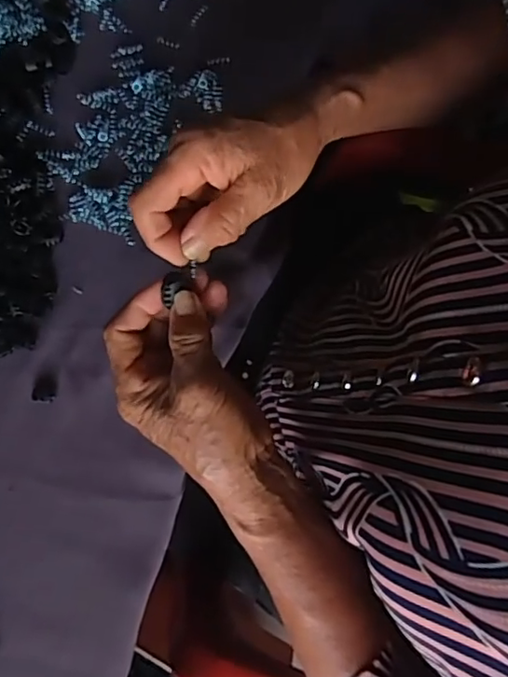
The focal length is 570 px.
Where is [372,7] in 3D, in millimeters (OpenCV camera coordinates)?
(133, -384, 639)

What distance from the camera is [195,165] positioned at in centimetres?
27.9

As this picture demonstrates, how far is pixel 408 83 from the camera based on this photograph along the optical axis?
1.086ft

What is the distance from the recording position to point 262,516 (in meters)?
0.308

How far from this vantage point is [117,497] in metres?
0.387

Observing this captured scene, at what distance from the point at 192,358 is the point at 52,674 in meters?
0.231

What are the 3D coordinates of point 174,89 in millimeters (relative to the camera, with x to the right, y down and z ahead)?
(-66, -203, 435)

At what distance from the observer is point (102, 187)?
41.3 cm

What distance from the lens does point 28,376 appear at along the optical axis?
15.29 inches

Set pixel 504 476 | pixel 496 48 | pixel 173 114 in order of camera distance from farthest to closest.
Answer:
pixel 173 114 → pixel 496 48 → pixel 504 476

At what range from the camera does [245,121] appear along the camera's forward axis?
28.2 centimetres

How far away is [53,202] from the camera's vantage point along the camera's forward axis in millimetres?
407

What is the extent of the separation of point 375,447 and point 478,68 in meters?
0.240

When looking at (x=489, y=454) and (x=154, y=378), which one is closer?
(x=489, y=454)

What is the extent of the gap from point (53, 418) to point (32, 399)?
0.065 ft

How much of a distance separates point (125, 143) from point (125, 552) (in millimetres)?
295

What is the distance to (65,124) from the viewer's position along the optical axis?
0.423 meters

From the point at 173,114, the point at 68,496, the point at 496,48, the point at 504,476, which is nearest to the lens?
the point at 504,476

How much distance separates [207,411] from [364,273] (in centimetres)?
16.7

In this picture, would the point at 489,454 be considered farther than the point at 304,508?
No

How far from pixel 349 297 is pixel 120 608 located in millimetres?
248

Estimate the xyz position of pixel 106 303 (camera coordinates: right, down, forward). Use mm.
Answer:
(-110, -27, 406)
